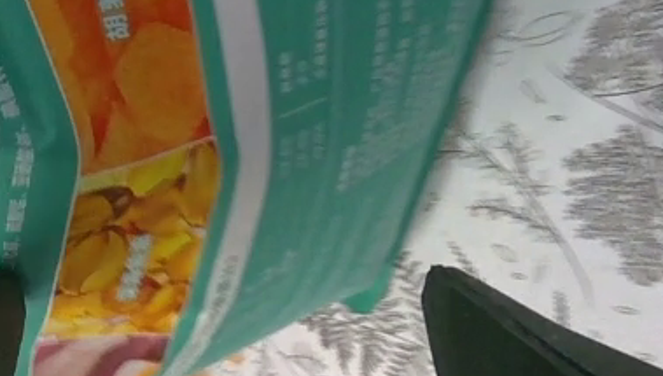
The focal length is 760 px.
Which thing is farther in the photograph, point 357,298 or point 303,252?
point 357,298

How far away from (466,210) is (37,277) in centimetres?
18.0

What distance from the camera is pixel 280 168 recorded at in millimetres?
176

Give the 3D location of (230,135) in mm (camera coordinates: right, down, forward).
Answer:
(-22, -11, 160)

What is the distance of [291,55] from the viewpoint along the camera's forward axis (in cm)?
16.6

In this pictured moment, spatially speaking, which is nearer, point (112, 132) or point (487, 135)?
point (112, 132)

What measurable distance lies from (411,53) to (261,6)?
55mm

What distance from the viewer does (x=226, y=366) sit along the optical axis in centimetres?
42.9

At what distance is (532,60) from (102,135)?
0.160 metres

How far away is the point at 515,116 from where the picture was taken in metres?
0.263

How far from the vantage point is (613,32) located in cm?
23.4

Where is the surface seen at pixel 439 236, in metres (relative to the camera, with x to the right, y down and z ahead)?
(0.040, 0.019, 0.298)

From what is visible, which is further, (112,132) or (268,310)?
(268,310)

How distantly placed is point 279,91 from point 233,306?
2.35 inches

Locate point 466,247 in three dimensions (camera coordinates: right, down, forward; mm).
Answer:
(49, 22, 291)

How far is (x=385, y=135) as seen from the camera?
20.6cm

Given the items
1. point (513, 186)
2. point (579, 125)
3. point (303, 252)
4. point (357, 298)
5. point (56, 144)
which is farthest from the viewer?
point (357, 298)

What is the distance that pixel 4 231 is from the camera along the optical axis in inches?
5.11

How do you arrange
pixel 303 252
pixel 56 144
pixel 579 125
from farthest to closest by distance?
pixel 579 125 → pixel 303 252 → pixel 56 144

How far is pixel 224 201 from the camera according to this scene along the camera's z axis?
0.547 feet

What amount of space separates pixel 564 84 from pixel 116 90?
0.518ft

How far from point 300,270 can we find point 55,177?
9.2 cm

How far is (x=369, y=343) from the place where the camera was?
34.1cm
